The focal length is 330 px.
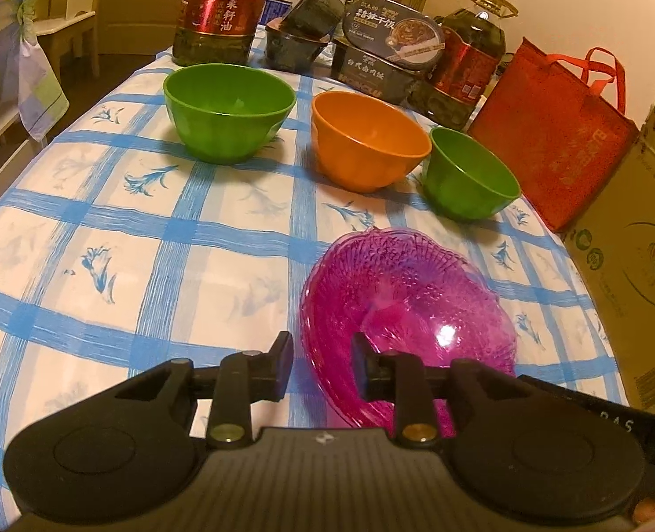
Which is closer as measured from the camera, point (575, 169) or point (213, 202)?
point (213, 202)

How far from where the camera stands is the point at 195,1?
388 mm

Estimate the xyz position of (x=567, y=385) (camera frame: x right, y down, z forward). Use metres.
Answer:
(0.288, 0.145, 0.297)

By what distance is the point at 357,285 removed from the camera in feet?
0.884

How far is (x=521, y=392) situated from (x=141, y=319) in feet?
0.752

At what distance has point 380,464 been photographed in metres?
0.052

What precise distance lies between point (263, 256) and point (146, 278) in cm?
10.1

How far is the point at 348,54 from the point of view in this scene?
22.12 inches

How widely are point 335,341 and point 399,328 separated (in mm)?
68

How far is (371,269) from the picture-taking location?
0.908 ft

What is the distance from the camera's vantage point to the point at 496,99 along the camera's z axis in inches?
23.28

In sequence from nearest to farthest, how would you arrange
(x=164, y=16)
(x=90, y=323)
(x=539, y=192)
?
1. (x=90, y=323)
2. (x=539, y=192)
3. (x=164, y=16)

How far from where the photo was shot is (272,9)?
2.498ft

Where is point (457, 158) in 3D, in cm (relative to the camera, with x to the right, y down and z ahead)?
(19.6, -16.1, 44.7)

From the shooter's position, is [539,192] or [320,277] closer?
[320,277]

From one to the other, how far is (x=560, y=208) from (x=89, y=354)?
71.5 cm

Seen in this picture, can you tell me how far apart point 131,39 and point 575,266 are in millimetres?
2338

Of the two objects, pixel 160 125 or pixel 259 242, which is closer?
pixel 259 242

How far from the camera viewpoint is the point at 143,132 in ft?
1.078

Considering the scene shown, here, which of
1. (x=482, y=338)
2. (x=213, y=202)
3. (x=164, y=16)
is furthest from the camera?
(x=164, y=16)

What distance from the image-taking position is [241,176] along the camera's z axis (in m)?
0.332

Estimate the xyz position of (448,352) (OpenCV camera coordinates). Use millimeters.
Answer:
(108, 77, 270)

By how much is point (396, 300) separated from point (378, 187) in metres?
0.149
